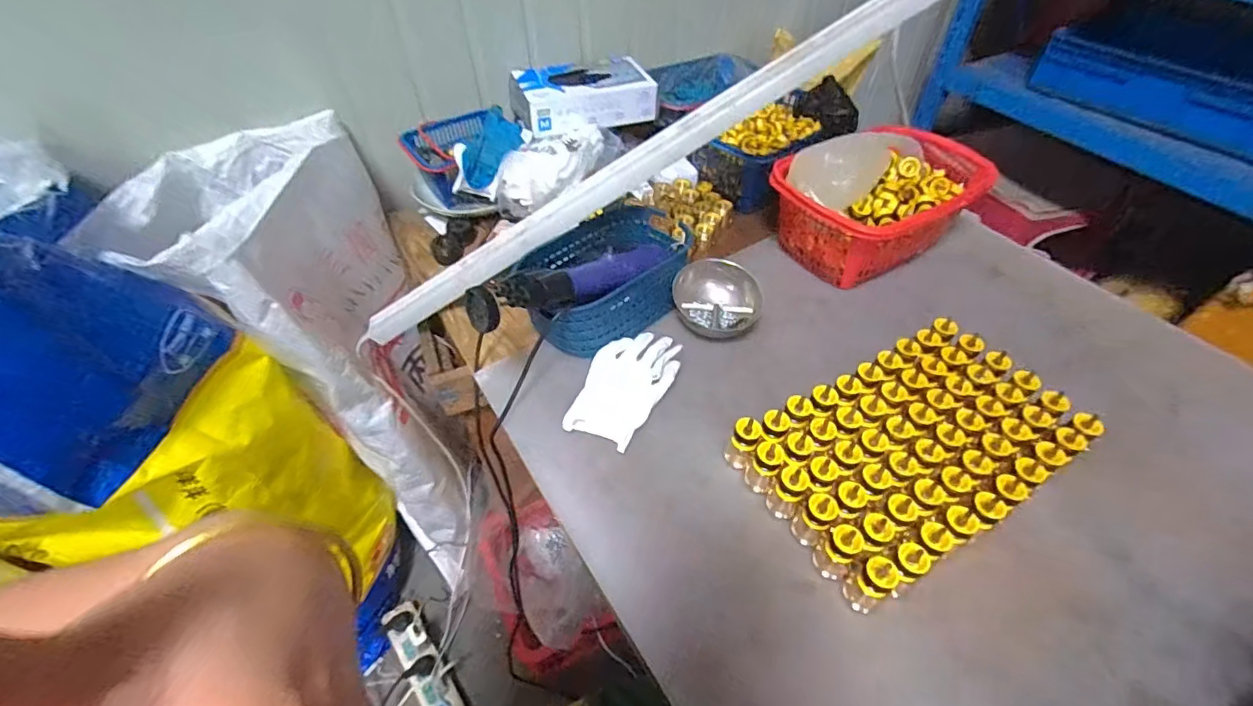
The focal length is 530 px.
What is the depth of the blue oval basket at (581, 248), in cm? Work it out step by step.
Endpoints: (531, 323), (687, 234)
Actual size ≈ 22.6 cm
Size in the image = √((687 − 531)² + (323 − 234)²) = 180 px
Distance = focal length × actual size ÷ size in the image = 530 × 22.6 ÷ 180 = 66.5 cm
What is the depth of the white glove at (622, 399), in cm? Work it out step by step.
Endpoints: (672, 338), (616, 451)
Actual size ≈ 14.5 cm
Size in the image = √((672 − 616)² + (451 − 338)²) = 126 px
Distance = focal length × actual size ÷ size in the image = 530 × 14.5 ÷ 126 = 61.0 cm
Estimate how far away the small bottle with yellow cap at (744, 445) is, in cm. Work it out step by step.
Endpoints: (755, 419), (731, 465)
Actual size ≈ 5.4 cm
Size in the image = √((755 − 731)² + (465 − 419)²) = 52 px
Distance = focal length × actual size ÷ size in the image = 530 × 5.4 ÷ 52 = 55.0 cm
